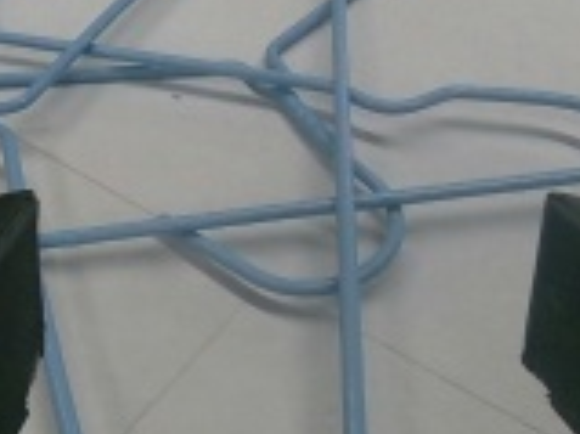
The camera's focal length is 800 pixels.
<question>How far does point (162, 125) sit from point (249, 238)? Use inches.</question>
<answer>2.1</answer>
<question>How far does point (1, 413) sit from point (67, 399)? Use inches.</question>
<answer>4.3</answer>
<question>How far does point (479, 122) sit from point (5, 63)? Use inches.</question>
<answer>6.3</answer>
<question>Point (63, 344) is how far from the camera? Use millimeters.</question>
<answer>193</answer>
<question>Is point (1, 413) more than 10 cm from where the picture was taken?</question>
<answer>no</answer>
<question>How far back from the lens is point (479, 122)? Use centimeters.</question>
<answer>24.4</answer>
